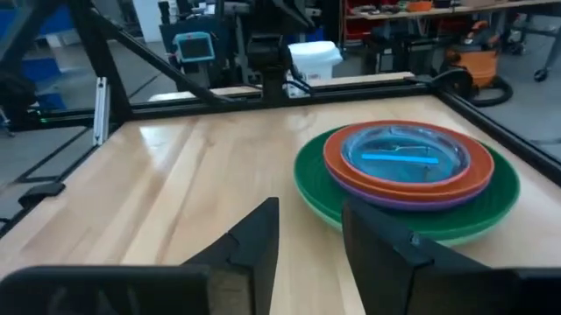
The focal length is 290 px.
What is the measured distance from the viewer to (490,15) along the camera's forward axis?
263.9 centimetres

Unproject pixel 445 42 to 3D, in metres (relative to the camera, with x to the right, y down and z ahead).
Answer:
(1.602, -1.138, 2.747)

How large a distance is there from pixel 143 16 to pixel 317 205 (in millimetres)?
4441

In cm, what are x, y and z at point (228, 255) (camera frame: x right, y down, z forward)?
(-1.2, 2.1, 6.2)

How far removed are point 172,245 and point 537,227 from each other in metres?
0.41

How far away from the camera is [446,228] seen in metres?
0.26

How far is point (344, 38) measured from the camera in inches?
133.31

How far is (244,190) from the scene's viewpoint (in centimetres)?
40.8

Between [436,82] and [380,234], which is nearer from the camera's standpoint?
[380,234]

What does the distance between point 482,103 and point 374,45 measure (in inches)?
41.65

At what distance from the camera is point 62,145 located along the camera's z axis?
2.123 feet

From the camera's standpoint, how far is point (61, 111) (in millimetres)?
691

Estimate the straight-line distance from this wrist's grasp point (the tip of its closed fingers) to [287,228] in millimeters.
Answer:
236

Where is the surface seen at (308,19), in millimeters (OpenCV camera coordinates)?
(38, -189, 384)

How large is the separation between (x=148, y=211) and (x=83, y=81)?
156.69 inches

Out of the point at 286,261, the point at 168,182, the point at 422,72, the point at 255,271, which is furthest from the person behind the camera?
the point at 422,72

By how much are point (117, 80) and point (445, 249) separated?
724 millimetres

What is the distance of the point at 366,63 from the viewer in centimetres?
283.2

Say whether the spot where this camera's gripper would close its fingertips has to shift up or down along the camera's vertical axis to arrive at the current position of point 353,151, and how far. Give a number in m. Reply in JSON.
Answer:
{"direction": "up", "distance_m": 0.028}

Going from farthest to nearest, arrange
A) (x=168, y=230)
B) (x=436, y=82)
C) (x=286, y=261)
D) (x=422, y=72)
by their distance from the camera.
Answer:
(x=422, y=72)
(x=436, y=82)
(x=168, y=230)
(x=286, y=261)

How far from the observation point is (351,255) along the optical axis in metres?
0.09

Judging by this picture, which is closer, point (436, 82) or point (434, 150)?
point (434, 150)

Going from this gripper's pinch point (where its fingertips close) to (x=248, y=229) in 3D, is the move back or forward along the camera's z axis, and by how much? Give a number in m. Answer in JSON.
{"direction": "back", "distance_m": 0.033}

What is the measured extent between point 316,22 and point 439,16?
275.9 centimetres

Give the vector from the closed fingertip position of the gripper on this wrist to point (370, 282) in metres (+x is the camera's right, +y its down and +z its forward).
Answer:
(0.015, 0.016, -0.030)

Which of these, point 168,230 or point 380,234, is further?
point 168,230

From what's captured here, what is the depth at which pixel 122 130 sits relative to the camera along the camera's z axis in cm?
63.5
